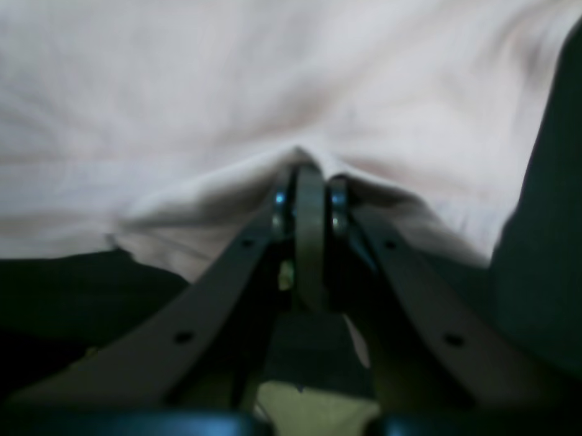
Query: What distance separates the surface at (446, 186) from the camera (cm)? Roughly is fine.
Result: Around 15 centimeters.
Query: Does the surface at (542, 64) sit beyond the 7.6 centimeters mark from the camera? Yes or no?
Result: Yes.
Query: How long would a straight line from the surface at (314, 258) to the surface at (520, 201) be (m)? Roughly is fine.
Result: roughly 0.13 meters
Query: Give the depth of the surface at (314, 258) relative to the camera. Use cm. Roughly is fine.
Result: 9 centimeters from the camera.
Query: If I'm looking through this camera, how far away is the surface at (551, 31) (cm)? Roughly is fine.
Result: 14 centimeters from the camera.
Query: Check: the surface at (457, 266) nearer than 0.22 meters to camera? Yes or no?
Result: Yes.
